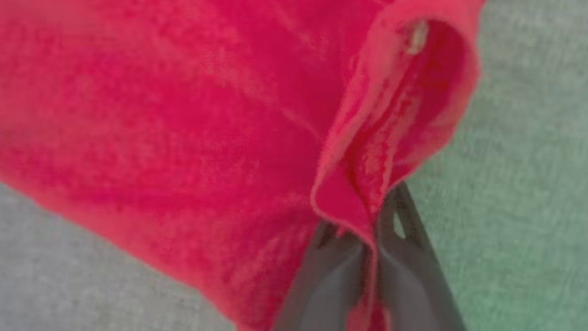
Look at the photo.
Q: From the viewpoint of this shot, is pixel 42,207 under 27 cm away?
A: Yes.
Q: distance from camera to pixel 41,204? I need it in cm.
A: 11.9 cm.
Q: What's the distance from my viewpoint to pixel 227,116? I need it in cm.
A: 10.1 cm.
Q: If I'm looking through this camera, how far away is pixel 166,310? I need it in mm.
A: 126 mm.
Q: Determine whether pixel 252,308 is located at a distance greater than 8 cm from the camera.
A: Yes.
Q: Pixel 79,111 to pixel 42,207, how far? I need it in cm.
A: 2.8 cm.
